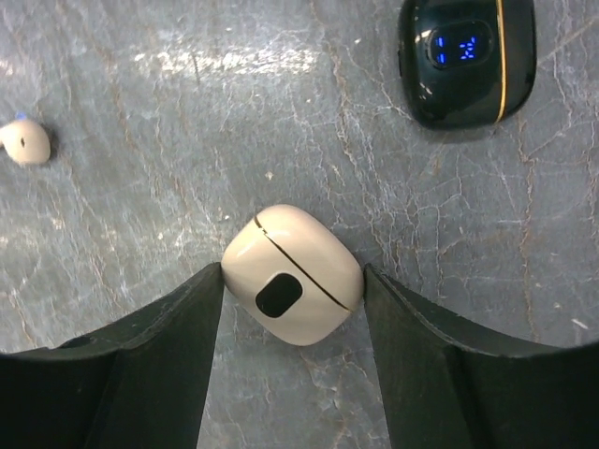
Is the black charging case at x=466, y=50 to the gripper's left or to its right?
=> Right
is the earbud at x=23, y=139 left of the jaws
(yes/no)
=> Yes
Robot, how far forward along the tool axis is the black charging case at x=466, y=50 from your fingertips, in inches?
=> Around 1.6 in
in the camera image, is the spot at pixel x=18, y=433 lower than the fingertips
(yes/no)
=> Yes
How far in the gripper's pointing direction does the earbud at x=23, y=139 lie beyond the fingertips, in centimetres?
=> Around 3.8 cm
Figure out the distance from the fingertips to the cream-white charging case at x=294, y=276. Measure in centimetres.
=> Around 1.7 cm
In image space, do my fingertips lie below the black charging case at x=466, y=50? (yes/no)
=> Yes
